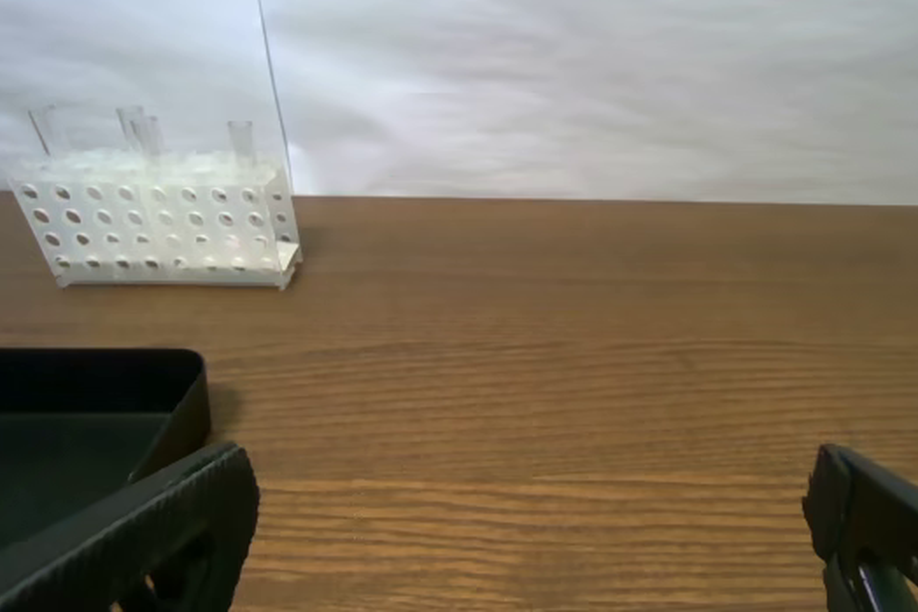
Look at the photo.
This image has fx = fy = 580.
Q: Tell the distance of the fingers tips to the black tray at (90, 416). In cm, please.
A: approximately 34.7 cm
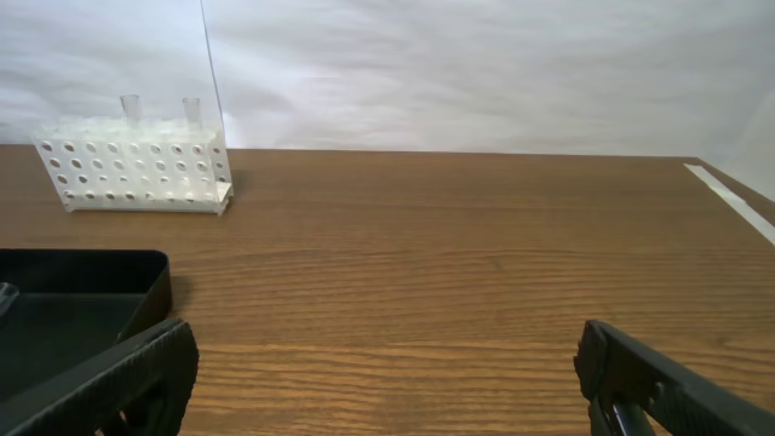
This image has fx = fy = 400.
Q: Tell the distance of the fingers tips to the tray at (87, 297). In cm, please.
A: approximately 35.0 cm
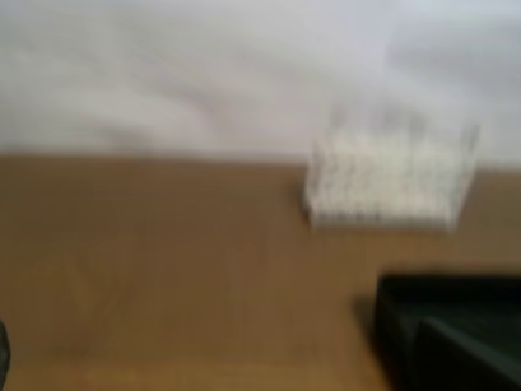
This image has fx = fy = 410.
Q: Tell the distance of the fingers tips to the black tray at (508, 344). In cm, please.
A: approximately 36.1 cm
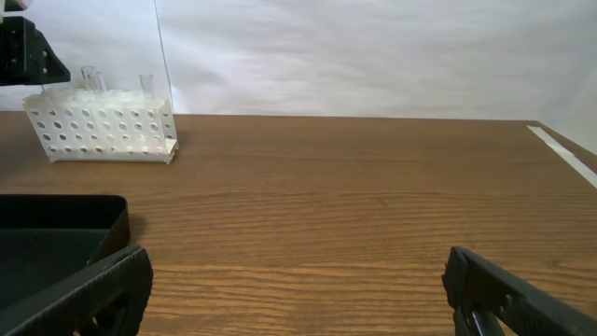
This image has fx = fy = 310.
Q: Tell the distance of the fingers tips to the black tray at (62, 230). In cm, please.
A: approximately 35.1 cm
